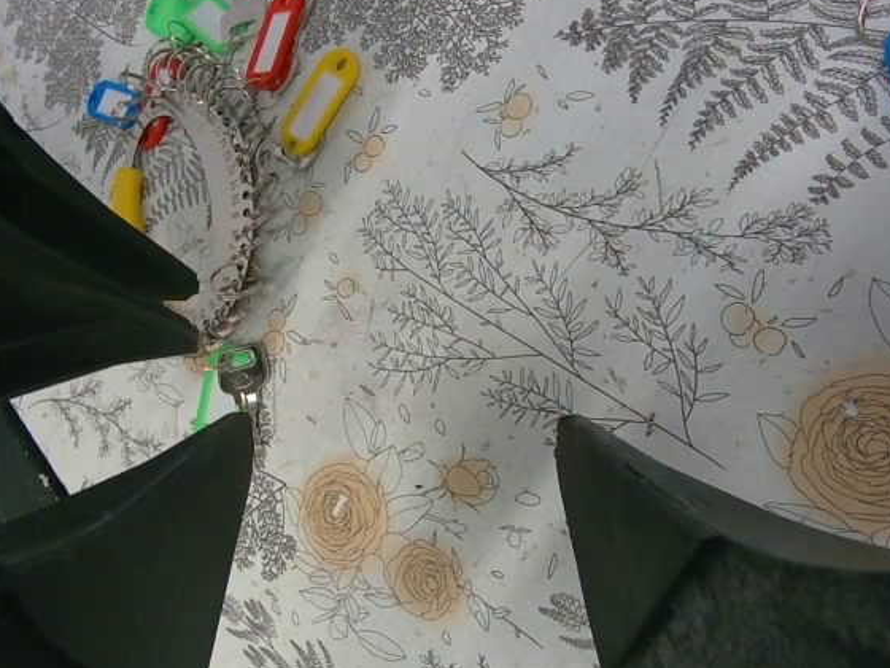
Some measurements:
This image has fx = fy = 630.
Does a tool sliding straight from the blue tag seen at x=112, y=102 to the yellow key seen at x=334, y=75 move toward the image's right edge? yes
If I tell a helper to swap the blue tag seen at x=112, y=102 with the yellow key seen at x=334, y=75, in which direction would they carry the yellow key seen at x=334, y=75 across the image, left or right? left
